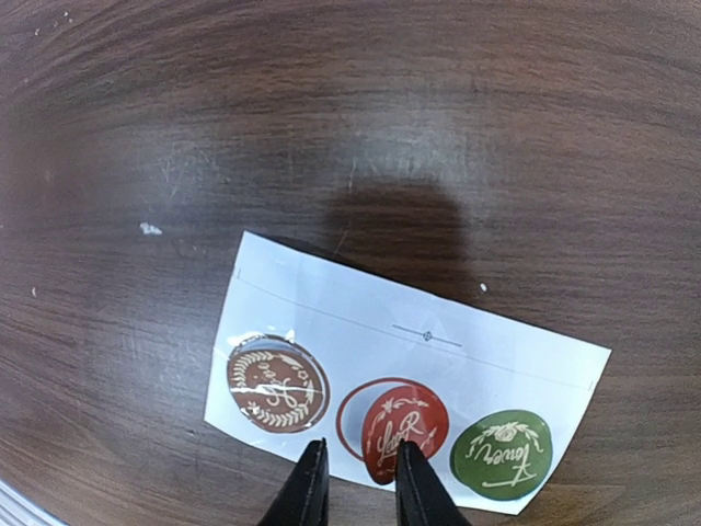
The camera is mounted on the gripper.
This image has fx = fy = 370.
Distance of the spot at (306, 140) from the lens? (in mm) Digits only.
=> 97
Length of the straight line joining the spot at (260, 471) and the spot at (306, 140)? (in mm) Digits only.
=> 109
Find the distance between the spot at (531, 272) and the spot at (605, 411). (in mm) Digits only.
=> 57
